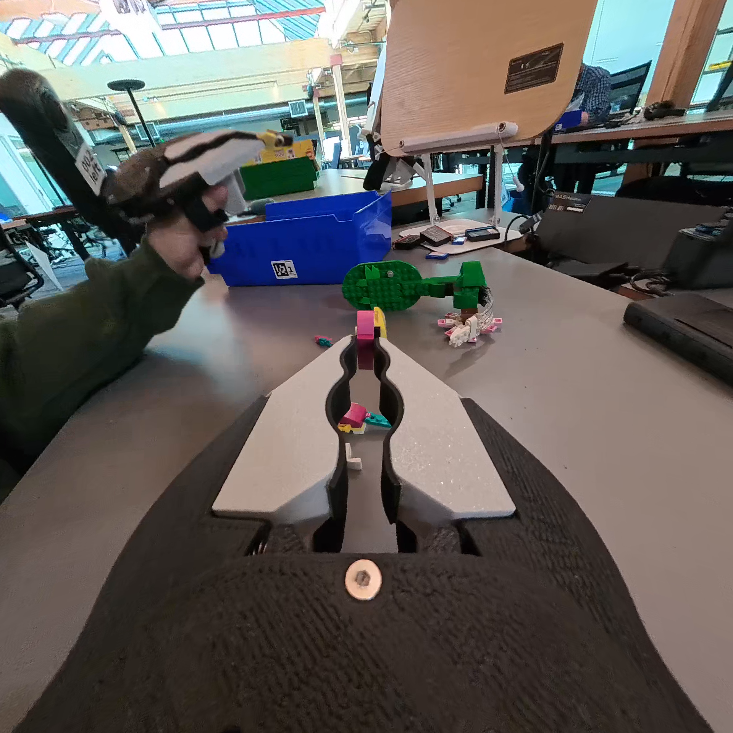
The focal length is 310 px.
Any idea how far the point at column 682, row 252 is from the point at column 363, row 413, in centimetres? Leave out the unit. 37.3
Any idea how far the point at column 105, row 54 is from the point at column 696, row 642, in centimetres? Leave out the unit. 765.3
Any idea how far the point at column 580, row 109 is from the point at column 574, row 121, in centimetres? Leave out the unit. 17.9
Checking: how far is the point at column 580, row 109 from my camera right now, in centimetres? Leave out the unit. 203.5
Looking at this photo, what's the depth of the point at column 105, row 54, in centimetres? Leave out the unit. 457.4
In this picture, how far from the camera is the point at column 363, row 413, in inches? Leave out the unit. 9.0
